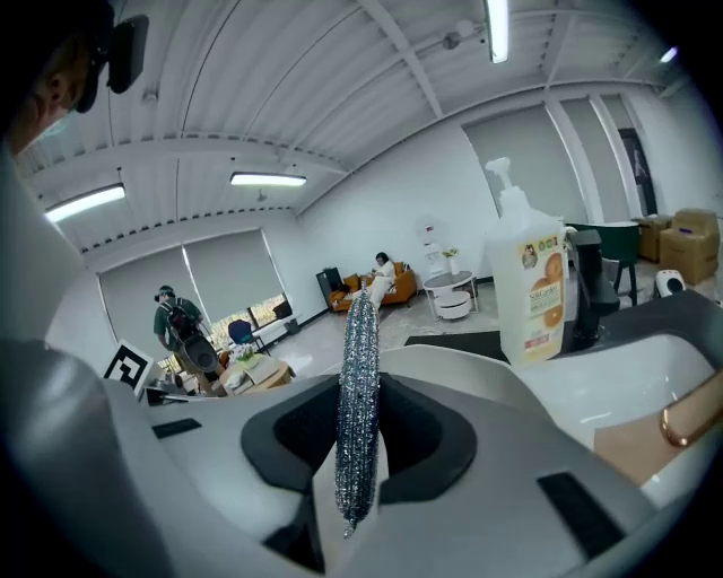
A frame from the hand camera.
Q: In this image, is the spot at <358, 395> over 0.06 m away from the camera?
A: Yes
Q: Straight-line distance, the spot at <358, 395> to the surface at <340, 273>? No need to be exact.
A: About 3.8 m
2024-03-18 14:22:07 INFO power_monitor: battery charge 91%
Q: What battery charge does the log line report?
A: 91%
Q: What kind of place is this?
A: It's a large indoor room with white walls, a ribbed white ceiling and long strip lights, furnished a bit like a lounge or studio.
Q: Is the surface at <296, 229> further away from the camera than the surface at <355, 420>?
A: Yes
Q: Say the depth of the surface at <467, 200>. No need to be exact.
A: About 2.1 m
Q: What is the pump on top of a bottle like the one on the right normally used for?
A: It's pressed to dispense a bit of the liquid inside the bottle.
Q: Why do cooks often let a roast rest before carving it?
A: Resting helps the meat hold on to its juices, so less runs out when it's cut.
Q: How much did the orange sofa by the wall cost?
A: I can't tell what the sofa cost from a photo.
